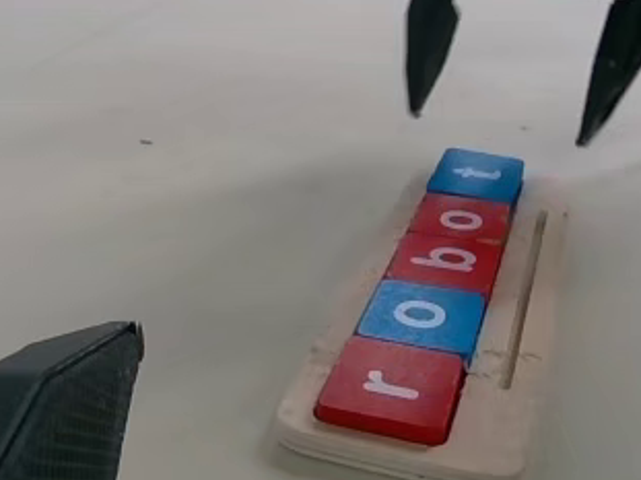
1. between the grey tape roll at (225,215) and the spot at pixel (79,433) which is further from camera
grey tape roll not found
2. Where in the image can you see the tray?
(411,450)
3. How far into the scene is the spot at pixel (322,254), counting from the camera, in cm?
30.8 centimetres
